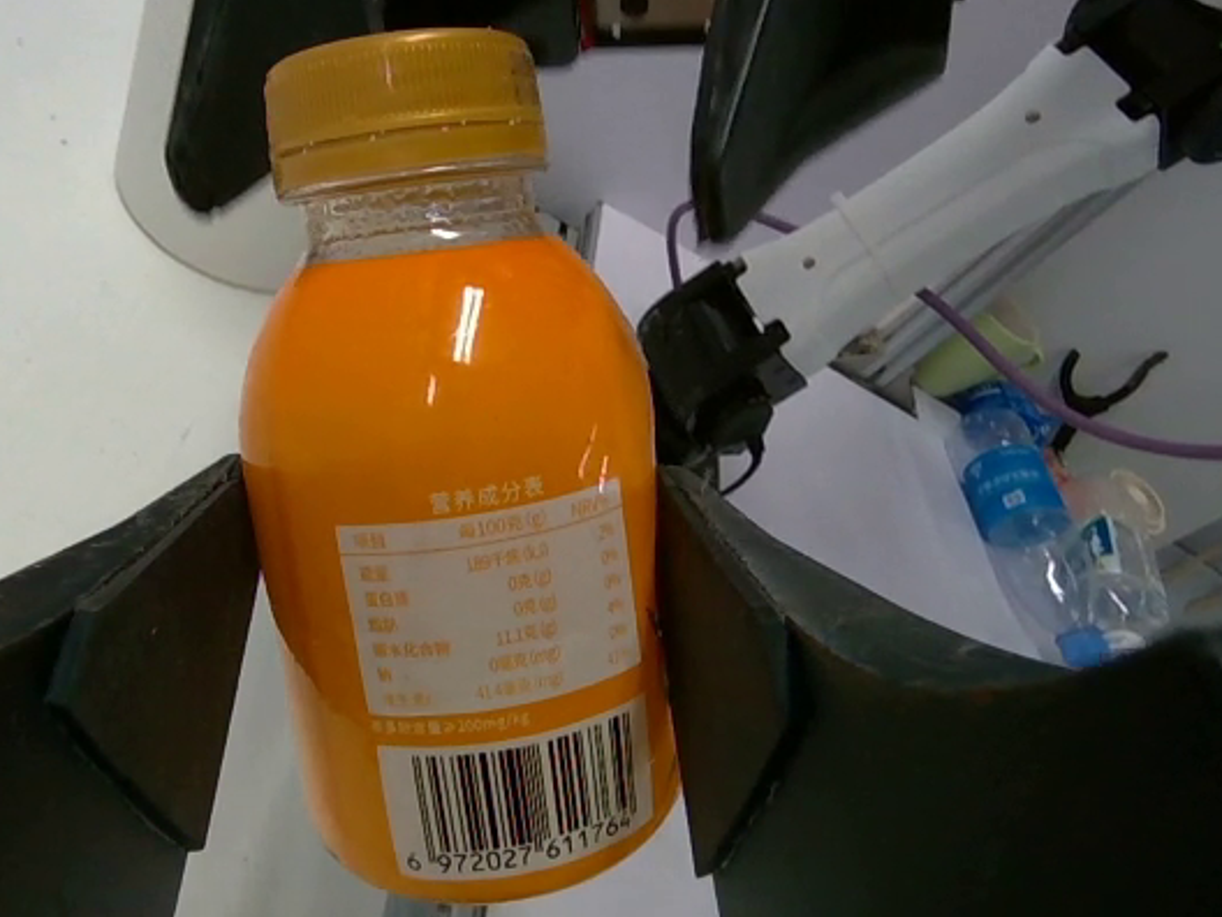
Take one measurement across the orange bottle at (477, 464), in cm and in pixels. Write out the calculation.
Physical size ≈ 5.7 cm
Edges: (246, 481), (650, 453)
Size in pixels = √((650 - 246)² + (481 - 453)²) = 405 px
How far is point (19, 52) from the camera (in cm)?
55.8
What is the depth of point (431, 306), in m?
0.116
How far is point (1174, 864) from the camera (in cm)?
3.8
